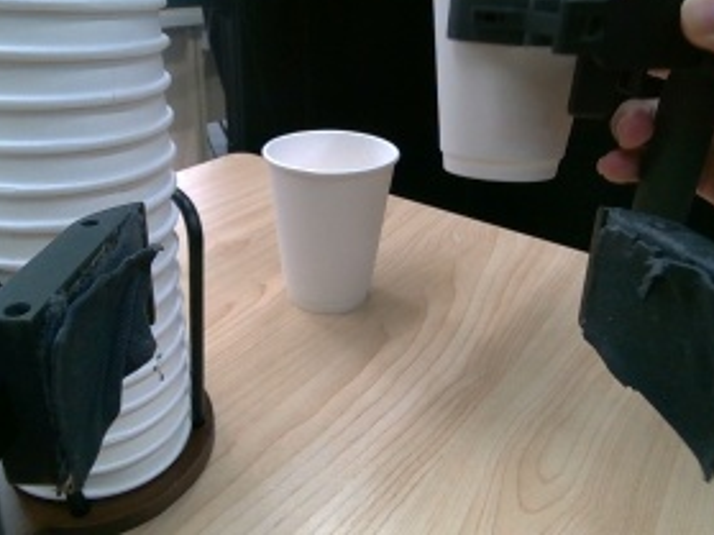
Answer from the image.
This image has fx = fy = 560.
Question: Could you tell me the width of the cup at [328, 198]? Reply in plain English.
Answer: About 0.068 metres, judging by the image.

